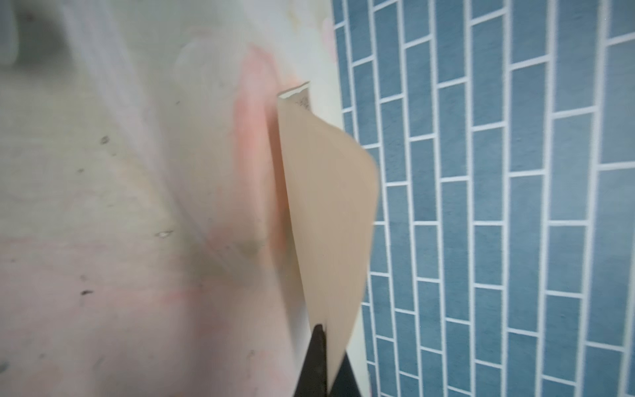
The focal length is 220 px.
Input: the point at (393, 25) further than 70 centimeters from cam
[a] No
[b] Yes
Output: a
